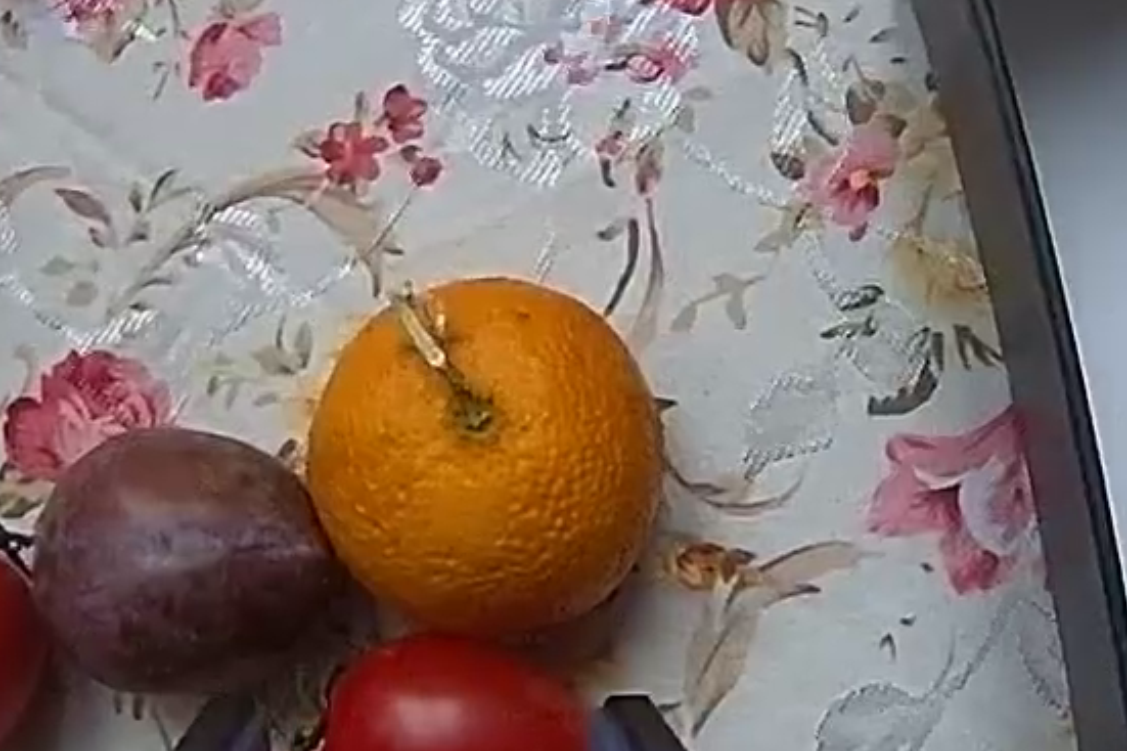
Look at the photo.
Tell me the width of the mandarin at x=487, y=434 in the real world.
About 41 mm.

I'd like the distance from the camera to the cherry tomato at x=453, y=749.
About 174 mm.

